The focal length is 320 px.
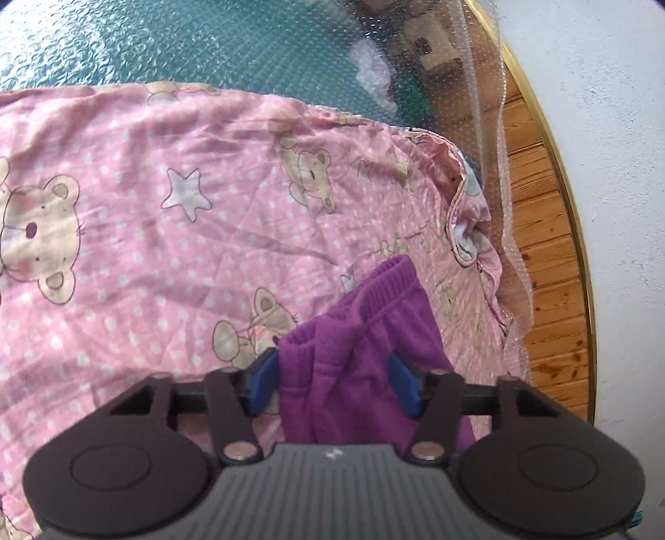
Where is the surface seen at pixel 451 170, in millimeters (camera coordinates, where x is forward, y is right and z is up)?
(466, 190, 162)

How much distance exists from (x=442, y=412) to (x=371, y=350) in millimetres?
105

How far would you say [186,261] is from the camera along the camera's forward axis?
132 millimetres

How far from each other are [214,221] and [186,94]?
0.265 feet

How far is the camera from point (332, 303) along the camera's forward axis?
0.664 ft

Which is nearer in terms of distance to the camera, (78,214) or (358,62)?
(78,214)

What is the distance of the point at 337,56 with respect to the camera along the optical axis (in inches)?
13.09

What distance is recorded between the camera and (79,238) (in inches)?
3.70

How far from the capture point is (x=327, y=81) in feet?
1.01

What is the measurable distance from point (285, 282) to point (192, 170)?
8.1cm

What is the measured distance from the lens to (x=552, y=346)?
576 millimetres

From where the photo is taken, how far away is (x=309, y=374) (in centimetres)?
14.4

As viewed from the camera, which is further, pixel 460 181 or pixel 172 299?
pixel 460 181

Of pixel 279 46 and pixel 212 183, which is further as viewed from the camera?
pixel 279 46

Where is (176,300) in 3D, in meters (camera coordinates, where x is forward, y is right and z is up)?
(0.123, -0.067, -0.012)

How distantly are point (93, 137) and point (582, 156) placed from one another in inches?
26.38

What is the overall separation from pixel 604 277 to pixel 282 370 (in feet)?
2.20

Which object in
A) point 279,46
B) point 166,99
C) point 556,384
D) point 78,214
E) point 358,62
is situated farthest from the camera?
point 556,384

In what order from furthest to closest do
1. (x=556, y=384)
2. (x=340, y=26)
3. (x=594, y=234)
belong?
(x=556, y=384), (x=594, y=234), (x=340, y=26)

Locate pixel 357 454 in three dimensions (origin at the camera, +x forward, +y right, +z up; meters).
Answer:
(0.058, 0.005, -0.038)

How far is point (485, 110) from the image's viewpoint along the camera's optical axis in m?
0.42

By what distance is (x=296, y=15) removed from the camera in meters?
0.27

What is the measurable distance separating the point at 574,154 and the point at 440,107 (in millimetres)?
277
